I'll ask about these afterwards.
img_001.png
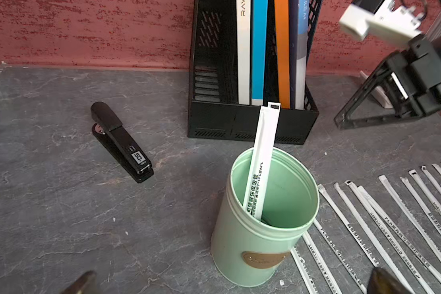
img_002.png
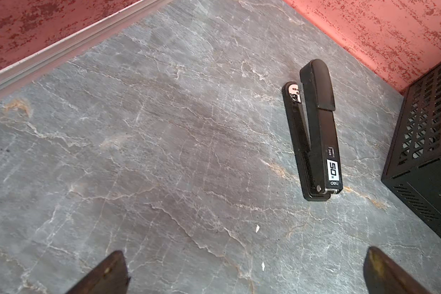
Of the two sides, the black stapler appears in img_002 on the right.
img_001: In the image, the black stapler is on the left.
